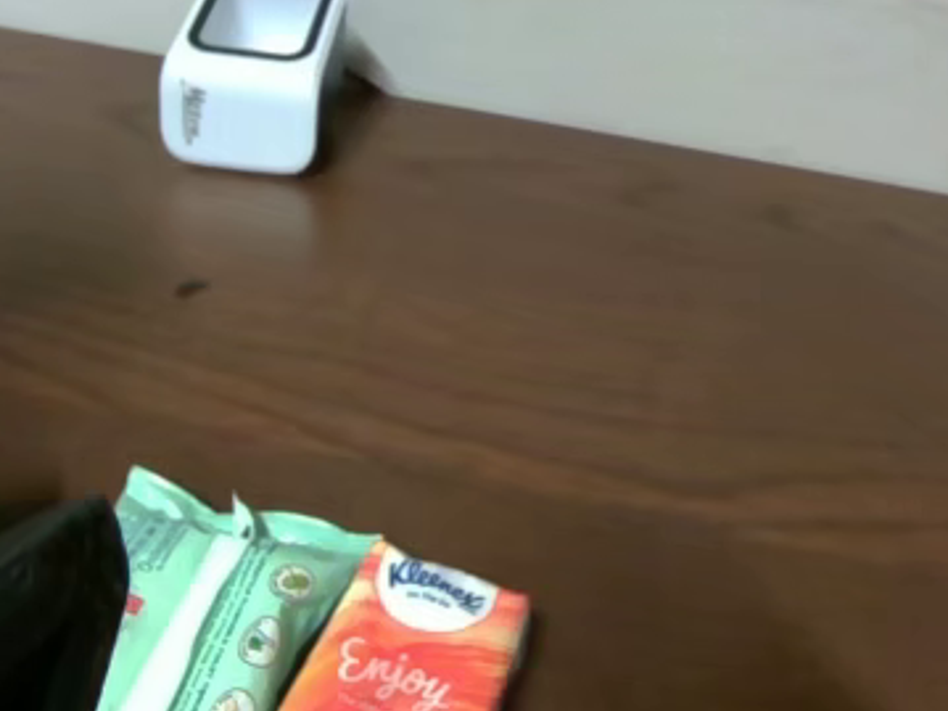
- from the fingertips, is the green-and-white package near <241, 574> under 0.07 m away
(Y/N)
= N
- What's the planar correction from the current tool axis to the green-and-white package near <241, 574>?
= left: 0.083 m; down: 0.107 m
